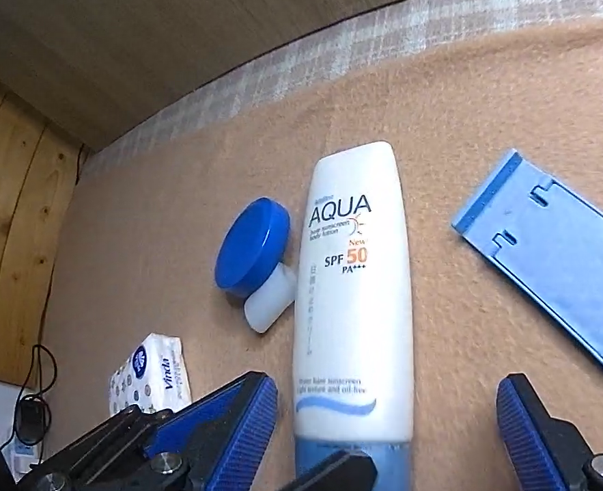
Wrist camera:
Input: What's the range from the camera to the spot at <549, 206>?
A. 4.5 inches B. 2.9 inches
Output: A
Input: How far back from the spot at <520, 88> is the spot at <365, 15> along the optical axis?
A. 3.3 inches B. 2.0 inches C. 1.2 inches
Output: A
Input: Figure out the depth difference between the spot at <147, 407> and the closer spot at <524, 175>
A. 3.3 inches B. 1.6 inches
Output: A
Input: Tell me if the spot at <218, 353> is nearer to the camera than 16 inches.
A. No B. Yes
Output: B
